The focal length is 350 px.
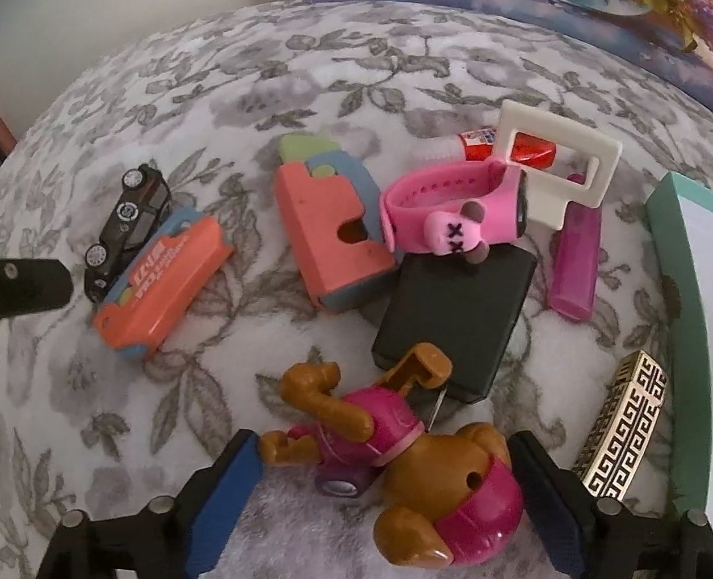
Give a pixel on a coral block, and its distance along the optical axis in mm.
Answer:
[323, 232], 127 mm

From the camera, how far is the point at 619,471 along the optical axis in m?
0.081

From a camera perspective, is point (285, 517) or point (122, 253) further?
point (122, 253)

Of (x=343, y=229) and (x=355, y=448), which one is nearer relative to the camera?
(x=355, y=448)

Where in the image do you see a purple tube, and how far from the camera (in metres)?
(577, 265), 0.125 metres

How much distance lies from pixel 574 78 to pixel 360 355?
0.933 feet

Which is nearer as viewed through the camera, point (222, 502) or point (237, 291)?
point (222, 502)

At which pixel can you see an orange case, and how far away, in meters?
(164, 287), 0.126 meters

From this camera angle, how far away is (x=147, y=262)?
0.133m

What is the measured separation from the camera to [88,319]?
0.148 m

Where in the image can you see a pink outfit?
(381, 427)

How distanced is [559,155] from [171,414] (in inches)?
9.16

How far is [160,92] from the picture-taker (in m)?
0.257

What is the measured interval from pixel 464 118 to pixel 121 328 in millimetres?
204

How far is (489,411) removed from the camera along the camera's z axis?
0.111 meters

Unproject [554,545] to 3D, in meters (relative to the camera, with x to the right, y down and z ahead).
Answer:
(0.050, 0.063, 0.059)

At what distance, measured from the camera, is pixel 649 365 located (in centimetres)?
9.6

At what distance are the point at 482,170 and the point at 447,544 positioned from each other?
13.2cm

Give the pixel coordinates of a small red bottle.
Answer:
(489, 144)

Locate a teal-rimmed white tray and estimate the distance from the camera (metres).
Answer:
(681, 334), 0.101 metres

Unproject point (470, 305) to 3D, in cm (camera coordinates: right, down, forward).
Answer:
(3.4, 0.4, 10.1)

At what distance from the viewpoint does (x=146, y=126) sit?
0.745ft

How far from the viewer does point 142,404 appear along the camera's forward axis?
4.90 inches
